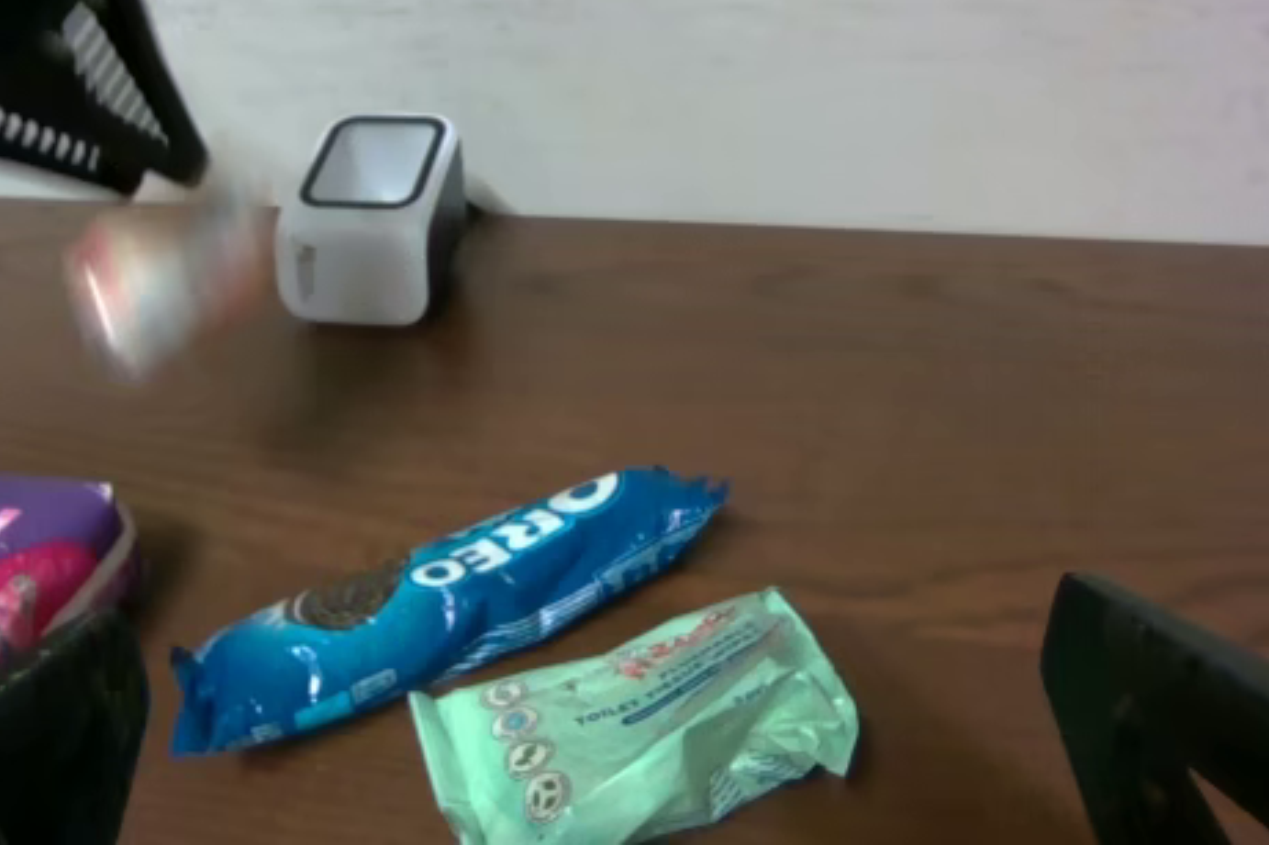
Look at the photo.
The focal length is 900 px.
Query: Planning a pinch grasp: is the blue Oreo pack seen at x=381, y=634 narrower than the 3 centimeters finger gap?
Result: nope
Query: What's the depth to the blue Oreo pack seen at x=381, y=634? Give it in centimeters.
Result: 27.4 centimeters
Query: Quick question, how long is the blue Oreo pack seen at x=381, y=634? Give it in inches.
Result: 7.5 inches
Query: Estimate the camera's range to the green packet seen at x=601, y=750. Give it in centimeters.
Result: 23.5 centimeters
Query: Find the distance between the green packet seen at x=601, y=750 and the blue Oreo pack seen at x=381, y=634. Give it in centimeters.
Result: 7.9 centimeters
